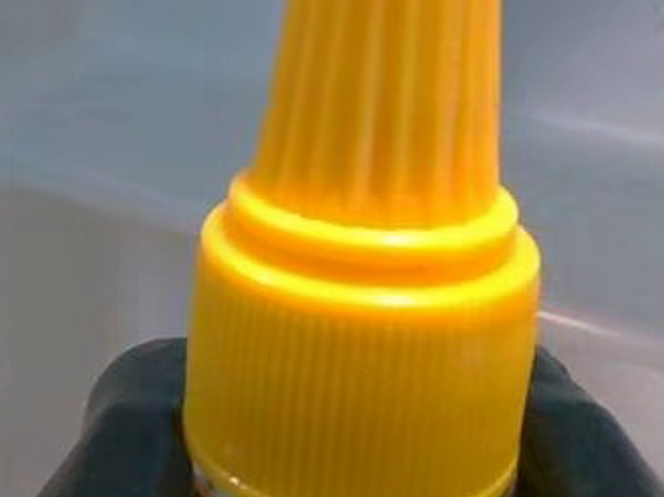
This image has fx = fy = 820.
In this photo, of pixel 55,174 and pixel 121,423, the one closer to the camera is pixel 121,423.
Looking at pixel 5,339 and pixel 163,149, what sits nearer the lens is pixel 163,149.
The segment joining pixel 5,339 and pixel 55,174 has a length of 0.066 metres.
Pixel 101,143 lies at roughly 0.200 metres from the camera.
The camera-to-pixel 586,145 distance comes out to 0.216 metres.
